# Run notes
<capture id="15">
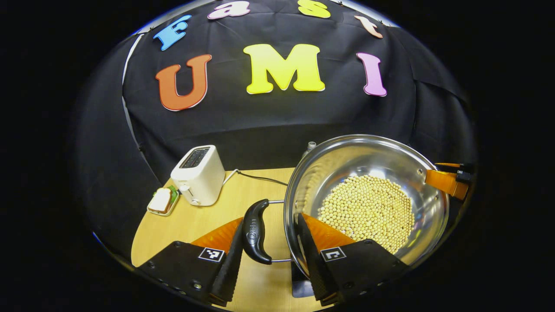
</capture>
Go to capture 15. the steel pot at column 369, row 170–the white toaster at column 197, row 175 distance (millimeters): 334
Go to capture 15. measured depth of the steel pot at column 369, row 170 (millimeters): 206
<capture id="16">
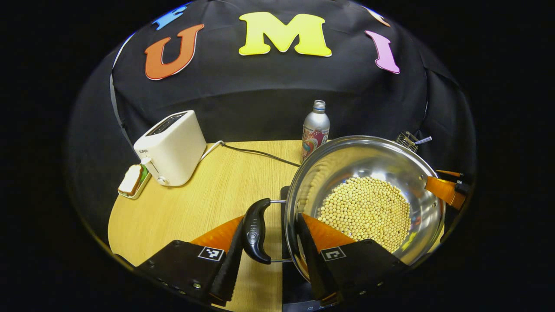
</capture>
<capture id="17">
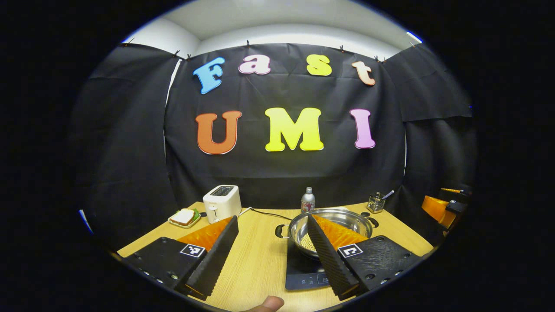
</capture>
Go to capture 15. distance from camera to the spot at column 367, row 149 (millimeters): 195
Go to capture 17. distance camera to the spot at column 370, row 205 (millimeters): 572
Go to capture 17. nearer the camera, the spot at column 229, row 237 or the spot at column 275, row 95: spot at column 229, row 237
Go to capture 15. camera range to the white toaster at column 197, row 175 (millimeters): 255
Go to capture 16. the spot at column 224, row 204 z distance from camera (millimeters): 261
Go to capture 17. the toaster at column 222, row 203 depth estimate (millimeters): 482
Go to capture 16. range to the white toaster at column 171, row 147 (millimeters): 237
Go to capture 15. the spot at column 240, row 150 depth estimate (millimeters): 635
